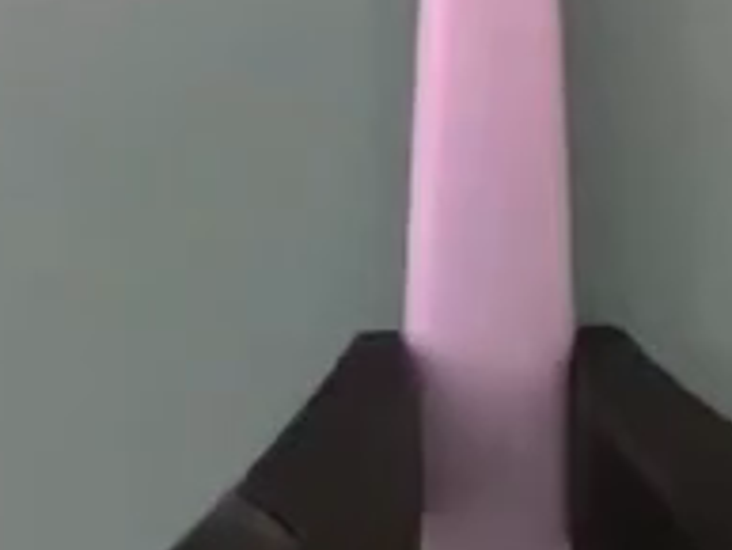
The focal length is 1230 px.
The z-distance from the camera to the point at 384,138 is 0.104 m.
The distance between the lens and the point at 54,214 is 0.110 m.
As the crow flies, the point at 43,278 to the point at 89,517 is 0.023 m.
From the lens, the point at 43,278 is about 0.112 m away.
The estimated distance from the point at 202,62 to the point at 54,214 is 0.020 m.
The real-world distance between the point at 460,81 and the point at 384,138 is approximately 0.012 m.
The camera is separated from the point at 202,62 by 0.104 m.
